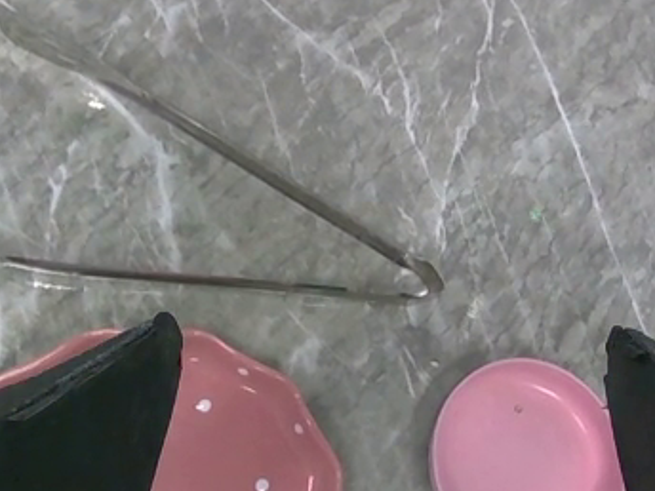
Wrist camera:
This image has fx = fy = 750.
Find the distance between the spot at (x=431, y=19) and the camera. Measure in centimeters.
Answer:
The z-distance from the camera to the spot at (x=431, y=19) is 47 centimeters.
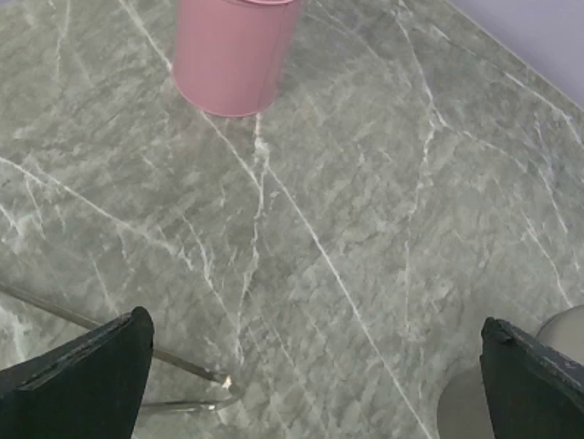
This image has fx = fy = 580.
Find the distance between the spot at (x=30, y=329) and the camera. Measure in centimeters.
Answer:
The z-distance from the camera to the spot at (x=30, y=329) is 44 centimeters.
